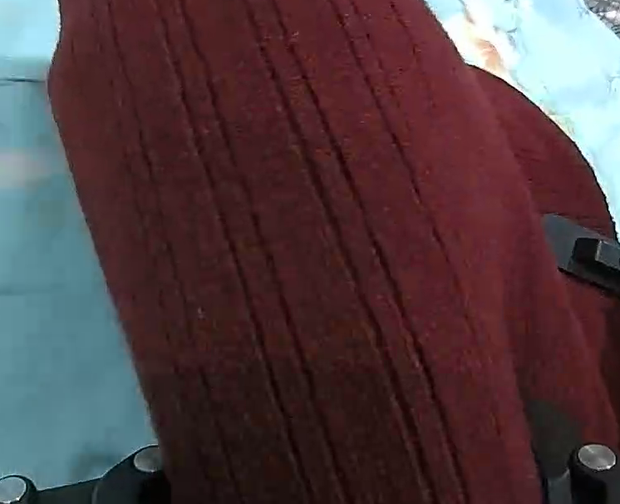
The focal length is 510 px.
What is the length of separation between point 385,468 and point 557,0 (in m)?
0.588

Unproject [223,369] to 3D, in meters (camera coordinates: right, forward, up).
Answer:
(-0.012, 0.069, -0.016)

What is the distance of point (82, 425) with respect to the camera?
0.422ft

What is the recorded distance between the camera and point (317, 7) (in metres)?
0.079

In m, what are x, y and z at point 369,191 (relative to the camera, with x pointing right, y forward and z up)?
(0.008, 0.071, 0.008)

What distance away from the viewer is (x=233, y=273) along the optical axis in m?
0.070

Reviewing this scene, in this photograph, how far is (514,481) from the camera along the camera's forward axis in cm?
6.6

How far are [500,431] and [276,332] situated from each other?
0.035 metres

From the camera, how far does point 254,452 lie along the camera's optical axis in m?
0.067

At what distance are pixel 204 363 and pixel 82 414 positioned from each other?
0.084m

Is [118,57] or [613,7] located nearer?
[118,57]

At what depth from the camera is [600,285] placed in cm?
14.5

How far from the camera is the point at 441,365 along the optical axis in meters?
0.067

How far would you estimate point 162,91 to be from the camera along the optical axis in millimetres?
76

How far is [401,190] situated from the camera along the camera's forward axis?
7.3 centimetres

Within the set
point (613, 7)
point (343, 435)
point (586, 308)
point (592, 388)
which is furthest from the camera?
point (613, 7)

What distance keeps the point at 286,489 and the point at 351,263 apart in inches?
1.28

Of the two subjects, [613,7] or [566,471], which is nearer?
[566,471]

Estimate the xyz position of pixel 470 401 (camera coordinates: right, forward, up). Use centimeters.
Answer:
(2.2, 6.7, -2.1)

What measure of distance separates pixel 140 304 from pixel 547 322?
0.080m

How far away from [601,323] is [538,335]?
0.208ft

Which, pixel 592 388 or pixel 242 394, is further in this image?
pixel 592 388

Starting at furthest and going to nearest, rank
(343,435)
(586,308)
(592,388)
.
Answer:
1. (586,308)
2. (592,388)
3. (343,435)
